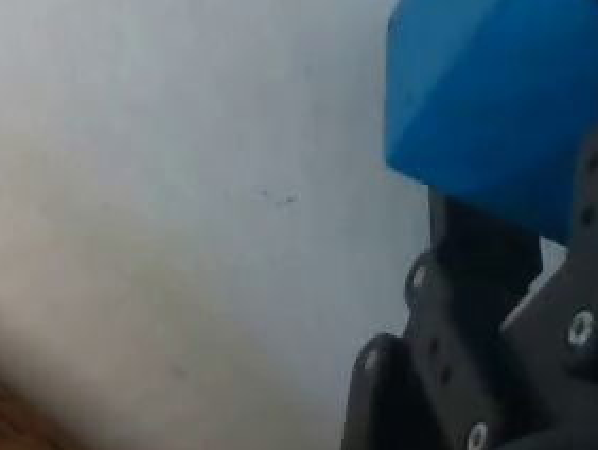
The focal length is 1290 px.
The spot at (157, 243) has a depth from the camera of 0.330 m.
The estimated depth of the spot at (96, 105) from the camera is 0.301 m.
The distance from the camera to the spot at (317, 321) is 0.345 m.
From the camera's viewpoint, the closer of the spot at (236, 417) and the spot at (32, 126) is the spot at (32, 126).
